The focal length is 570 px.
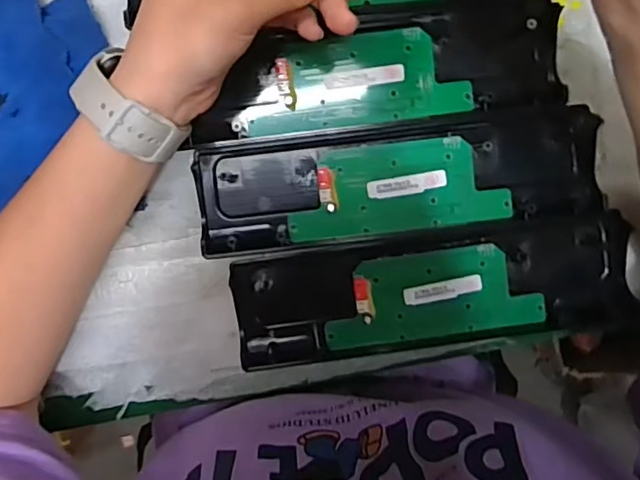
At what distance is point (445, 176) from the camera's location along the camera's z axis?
35.7 centimetres

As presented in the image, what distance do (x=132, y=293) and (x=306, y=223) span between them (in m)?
0.121

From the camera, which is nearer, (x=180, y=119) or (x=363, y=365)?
(x=180, y=119)

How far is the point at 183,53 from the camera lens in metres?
0.246

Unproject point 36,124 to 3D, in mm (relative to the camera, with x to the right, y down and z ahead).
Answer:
(-179, -73, 346)

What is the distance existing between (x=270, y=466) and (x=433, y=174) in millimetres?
193

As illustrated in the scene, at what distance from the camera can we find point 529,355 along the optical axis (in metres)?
1.211

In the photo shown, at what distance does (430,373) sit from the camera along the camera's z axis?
0.474 meters

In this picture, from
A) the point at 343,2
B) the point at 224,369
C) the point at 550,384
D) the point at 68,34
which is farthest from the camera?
the point at 550,384

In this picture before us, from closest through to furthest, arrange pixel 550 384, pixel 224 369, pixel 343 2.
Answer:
1. pixel 343 2
2. pixel 224 369
3. pixel 550 384

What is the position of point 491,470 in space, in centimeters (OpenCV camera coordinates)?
(8.0, 10.7, 27.8)

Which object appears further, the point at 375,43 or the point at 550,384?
the point at 550,384

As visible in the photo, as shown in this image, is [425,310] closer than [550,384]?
Yes

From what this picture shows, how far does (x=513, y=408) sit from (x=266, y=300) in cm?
16.0

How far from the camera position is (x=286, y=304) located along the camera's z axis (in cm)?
36.7

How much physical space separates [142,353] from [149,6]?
22.1cm

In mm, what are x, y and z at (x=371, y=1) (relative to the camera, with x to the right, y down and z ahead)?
(31, -146, 342)

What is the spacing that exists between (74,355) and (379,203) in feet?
0.736

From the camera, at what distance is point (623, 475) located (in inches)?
11.24

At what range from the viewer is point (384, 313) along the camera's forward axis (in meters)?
0.366

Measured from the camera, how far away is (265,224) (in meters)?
0.362

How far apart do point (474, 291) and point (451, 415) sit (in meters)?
0.084

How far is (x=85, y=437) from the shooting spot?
1.034 m
